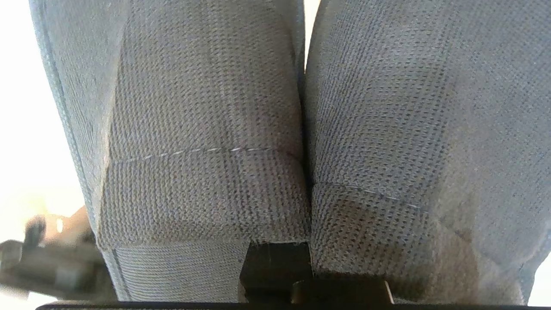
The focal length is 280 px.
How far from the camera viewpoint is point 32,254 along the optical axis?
1.183 feet
